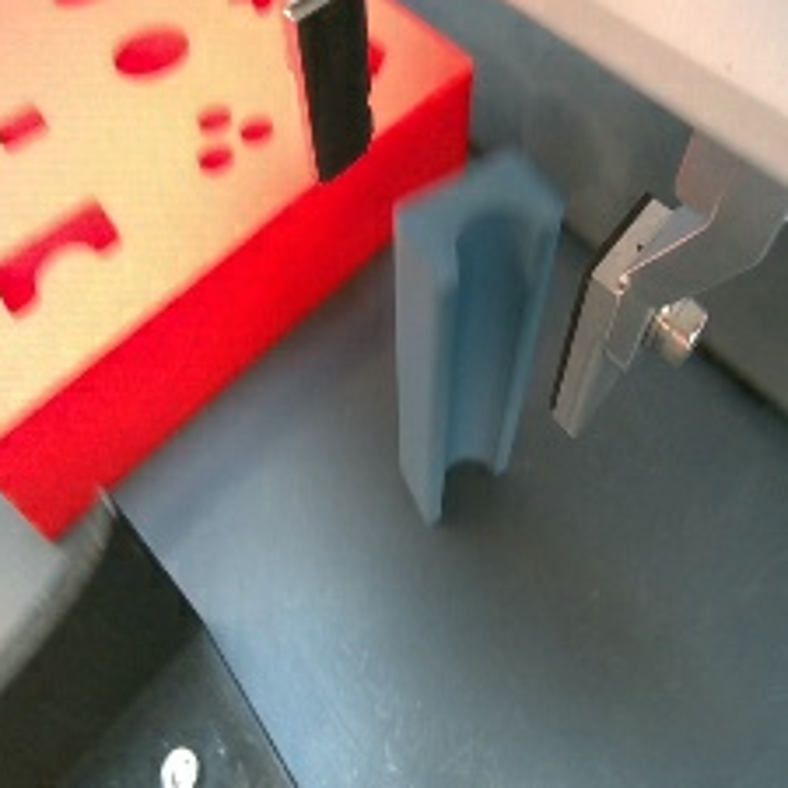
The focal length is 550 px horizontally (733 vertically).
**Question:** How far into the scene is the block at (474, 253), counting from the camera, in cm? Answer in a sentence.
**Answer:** The block at (474, 253) lies at roughly 14.7 cm from the camera.

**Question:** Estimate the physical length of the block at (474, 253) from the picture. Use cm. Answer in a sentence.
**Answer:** The longest side of the block at (474, 253) is approximately 9.8 cm.

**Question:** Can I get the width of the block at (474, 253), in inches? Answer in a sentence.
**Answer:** The span of the block at (474, 253) from edge to edge is 1.6 in.

